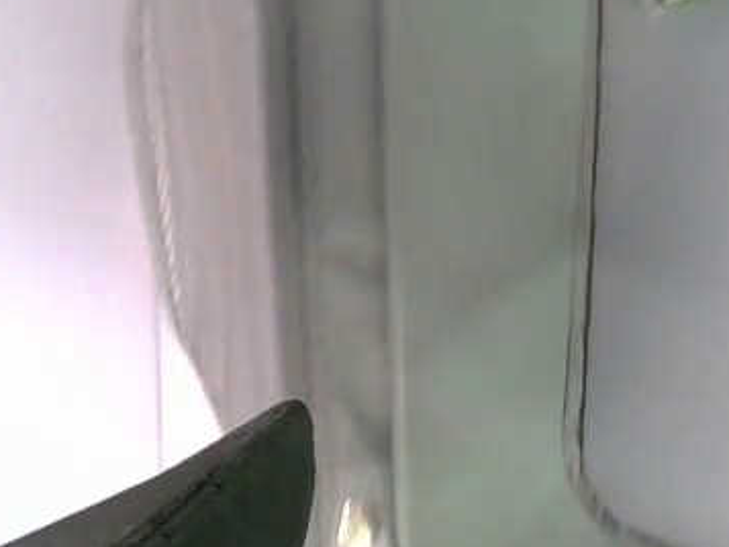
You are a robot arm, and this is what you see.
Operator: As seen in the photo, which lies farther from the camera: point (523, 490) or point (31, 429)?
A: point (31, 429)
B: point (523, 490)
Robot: A
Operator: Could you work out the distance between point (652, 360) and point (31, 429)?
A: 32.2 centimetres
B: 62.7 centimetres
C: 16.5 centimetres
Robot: A
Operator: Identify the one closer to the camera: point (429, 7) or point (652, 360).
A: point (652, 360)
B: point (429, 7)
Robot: B
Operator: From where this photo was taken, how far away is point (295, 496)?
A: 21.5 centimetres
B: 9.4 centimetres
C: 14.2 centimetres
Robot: C
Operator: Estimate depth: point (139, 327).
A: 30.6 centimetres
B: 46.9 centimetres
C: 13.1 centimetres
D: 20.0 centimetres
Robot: B
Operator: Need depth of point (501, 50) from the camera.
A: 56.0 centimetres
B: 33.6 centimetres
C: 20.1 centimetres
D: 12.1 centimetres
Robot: C
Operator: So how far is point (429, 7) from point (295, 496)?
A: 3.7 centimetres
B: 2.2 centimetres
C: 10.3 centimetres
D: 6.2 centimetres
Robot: C
